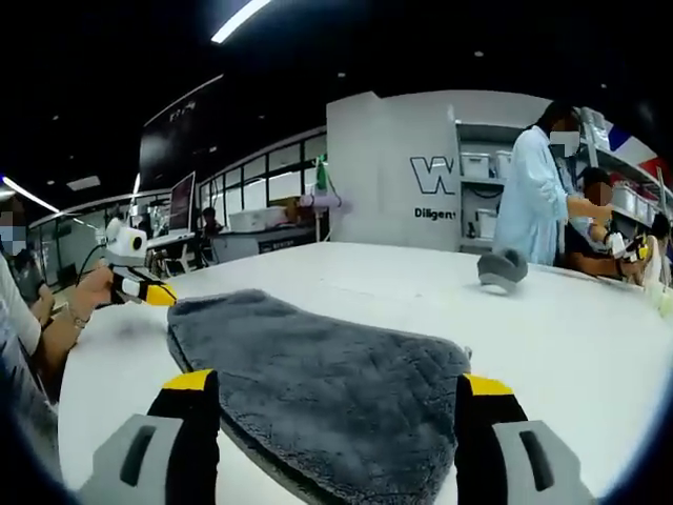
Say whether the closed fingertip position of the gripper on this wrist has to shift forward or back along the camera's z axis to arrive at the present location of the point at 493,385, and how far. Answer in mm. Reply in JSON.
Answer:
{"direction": "back", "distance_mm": 53}

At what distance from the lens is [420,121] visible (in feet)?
6.874

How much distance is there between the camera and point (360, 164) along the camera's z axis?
2533 mm

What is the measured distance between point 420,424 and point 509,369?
0.515 feet

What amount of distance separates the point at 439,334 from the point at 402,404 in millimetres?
174

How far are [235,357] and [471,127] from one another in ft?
7.763

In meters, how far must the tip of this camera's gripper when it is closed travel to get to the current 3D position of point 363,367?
0.059

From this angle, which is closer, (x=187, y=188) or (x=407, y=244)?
(x=187, y=188)

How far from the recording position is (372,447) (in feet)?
0.334

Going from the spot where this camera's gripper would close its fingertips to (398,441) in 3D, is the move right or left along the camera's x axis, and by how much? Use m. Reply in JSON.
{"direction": "right", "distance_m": 0.026}

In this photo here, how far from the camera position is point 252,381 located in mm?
165

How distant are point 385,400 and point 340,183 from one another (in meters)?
2.805

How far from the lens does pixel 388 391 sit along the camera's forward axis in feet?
0.488

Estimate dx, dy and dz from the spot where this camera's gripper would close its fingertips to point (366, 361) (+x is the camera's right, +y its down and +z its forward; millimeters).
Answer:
(14, 25, 57)

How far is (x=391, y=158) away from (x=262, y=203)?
2987 mm

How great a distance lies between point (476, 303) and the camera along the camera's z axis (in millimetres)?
364

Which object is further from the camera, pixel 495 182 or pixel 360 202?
pixel 360 202

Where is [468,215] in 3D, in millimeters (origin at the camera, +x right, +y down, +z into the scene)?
(1449, -621, 2108)

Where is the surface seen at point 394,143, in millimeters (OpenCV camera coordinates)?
(691, -1551, 2318)

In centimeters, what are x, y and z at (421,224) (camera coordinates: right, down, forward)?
(98.0, -54.7, 245.2)

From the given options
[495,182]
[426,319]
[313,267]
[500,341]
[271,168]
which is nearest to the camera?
[500,341]

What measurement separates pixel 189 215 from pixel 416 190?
2.382 m

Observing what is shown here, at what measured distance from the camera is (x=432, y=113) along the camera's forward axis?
1984 mm

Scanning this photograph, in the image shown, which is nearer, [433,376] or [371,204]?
[433,376]

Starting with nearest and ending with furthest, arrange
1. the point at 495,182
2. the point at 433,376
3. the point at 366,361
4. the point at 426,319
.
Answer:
the point at 433,376 < the point at 366,361 < the point at 426,319 < the point at 495,182

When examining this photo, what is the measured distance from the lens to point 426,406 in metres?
0.128

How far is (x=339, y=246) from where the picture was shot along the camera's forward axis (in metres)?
1.057
